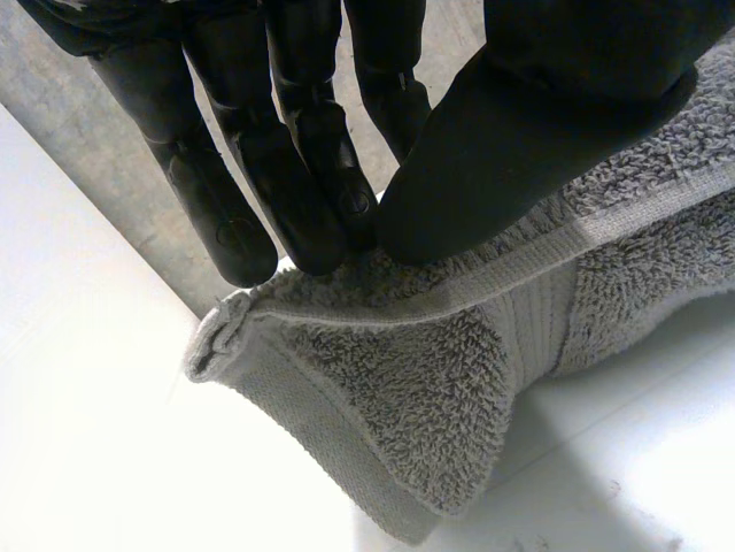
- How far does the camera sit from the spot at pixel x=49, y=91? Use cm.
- 57.4 cm
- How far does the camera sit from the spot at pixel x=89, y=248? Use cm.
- 54.6 cm
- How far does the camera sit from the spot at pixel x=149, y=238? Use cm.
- 66.0 cm
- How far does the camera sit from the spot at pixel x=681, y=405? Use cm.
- 17.2 cm
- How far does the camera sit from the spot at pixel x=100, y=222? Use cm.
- 60.9 cm
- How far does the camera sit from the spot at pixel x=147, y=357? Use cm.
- 51.8 cm
